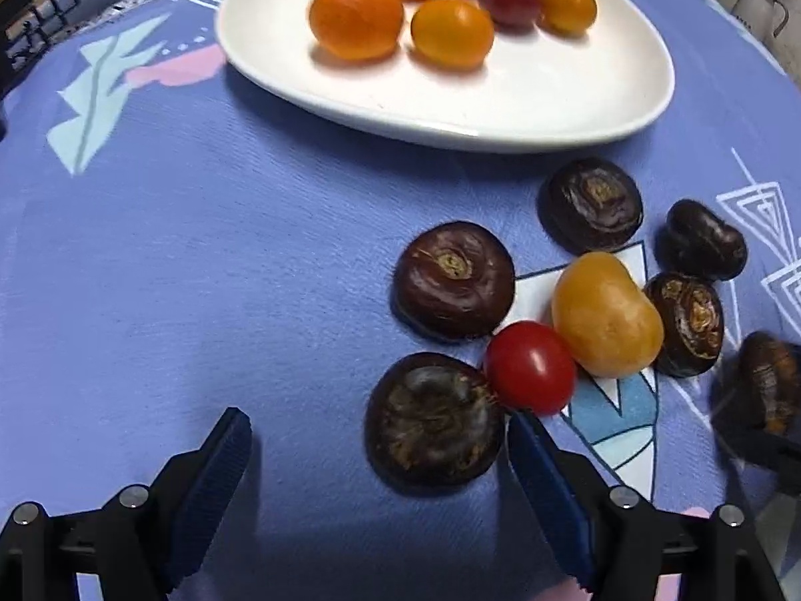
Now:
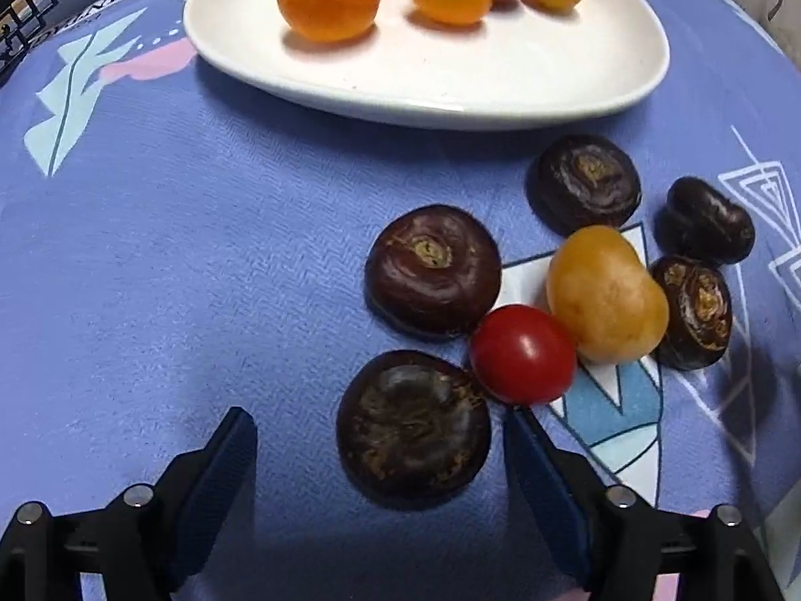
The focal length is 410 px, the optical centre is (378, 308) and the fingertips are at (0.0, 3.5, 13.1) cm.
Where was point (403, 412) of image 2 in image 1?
[427, 408]
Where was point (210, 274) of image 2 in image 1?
[243, 278]
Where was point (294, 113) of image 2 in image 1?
[322, 127]
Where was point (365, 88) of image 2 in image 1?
[390, 108]
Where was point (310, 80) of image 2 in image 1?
[338, 97]
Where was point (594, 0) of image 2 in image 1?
[605, 25]
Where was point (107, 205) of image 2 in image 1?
[135, 207]
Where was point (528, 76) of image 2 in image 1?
[542, 100]
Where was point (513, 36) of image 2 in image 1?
[528, 59]
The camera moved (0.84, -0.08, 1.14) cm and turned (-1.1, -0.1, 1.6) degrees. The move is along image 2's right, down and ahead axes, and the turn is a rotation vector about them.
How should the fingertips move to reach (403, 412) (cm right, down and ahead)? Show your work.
Match in image 1: (427, 408)
Lens distortion: small
Without the rotation = (427, 408) rotated by (1.1, 0.1, -1.6) degrees = (430, 398)
Disparity in x = 430 - 403 = 27 px
Pixels from centre = 430 - 378 = 52 px
Depth = (focal length * move right - pixels from centre * move ahead) / disparity = (410 * 0.84 - 52 * 1.14) / 27 = (344.4 - 59.28) / 27 = 285.12 / 27 = 10.6 cm
Right of the camera = (x - centre x) * depth / focal length = (403 - 378) * 10.6 / 410 = 0.6 cm
Down from the camera = (y - centre y) * depth / focal length = (412 - 308) * 10.6 / 410 = 2.7 cm
Offset = (right, down, depth) - fingertips = (0.6, 2.7, 10.6) - (0.0, 3.5, 13.1) = (0.6, -0.8, -2.5) cm
Would closing now pinch that exact spot? maybe
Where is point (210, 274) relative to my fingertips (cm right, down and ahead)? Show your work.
Match in image 1: (243, 278)
Lens distortion: too large to triangulate
Depth ~ 13.7 cm
Right of the camera ~ -6.0 cm
Down from the camera ~ -1.2 cm
Offset = (right, down, depth) - fingertips = (-6.0, -1.2, 13.7) - (0.0, 3.5, 13.1) = (-6.0, -4.7, 0.6) cm
Would closing now pinch that exact spot? no
